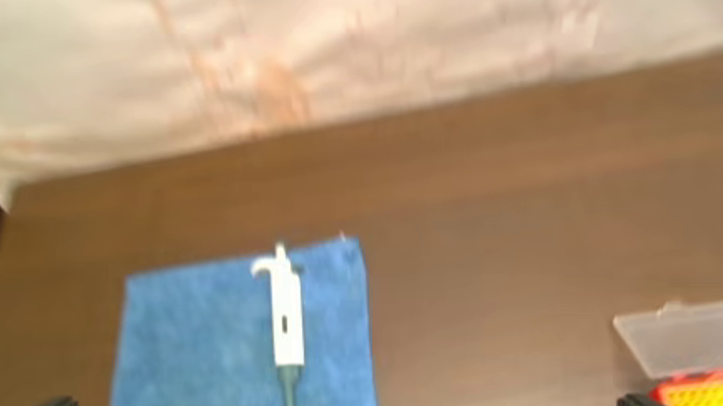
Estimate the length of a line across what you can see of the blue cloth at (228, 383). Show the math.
Actual size ~ 28.8 cm
Opposite edges: (114, 383), (373, 383)
Size in pixels = 373 - 114 = 259 px
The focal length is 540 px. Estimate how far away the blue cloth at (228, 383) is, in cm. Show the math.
Distance from the camera = focal length * actual size / size in pixels = 540 * 28.8 / 259 = 60.0 cm
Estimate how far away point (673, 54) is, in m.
0.685
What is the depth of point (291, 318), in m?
0.583
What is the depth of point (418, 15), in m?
0.606
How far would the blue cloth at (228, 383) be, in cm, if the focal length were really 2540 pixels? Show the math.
Distance from the camera = focal length * actual size / size in pixels = 2540 * 28.8 / 259 = 282.4 cm
